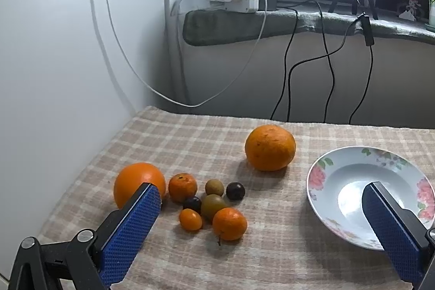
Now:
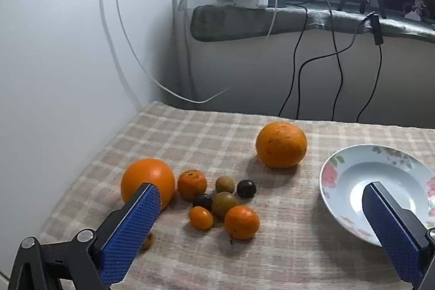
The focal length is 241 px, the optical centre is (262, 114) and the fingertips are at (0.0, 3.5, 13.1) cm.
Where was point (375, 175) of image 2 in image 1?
[364, 176]
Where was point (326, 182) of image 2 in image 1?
[313, 184]
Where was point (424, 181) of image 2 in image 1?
[414, 183]
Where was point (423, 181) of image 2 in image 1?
[413, 182]
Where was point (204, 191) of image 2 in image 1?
[194, 193]
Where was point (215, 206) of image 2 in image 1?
[204, 208]
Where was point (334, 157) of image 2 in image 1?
[322, 159]
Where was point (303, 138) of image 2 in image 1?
[292, 140]
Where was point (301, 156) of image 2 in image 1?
[289, 159]
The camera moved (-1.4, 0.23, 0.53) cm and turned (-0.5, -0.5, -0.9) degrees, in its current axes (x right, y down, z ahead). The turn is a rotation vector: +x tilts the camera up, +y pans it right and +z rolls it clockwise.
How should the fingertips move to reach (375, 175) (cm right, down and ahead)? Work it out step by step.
Same point in image 1: (364, 176)
Lens distortion: too large to triangulate
Depth by eye: about 30.7 cm
Right of the camera: about 16.1 cm
Down from the camera: about 8.6 cm
Offset = (right, down, depth) - fingertips = (16.1, 8.6, 30.7) - (0.0, 3.5, 13.1) = (16.1, 5.1, 17.6) cm
Is that point where the fingertips would close? no
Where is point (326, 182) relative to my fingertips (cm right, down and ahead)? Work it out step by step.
Same point in image 1: (313, 184)
Lens distortion: too large to triangulate
Depth by eye: about 27.2 cm
Right of the camera: about 7.7 cm
Down from the camera: about 8.1 cm
Offset = (right, down, depth) - fingertips = (7.7, 8.1, 27.2) - (0.0, 3.5, 13.1) = (7.7, 4.6, 14.1) cm
Is that point where the fingertips would close? no
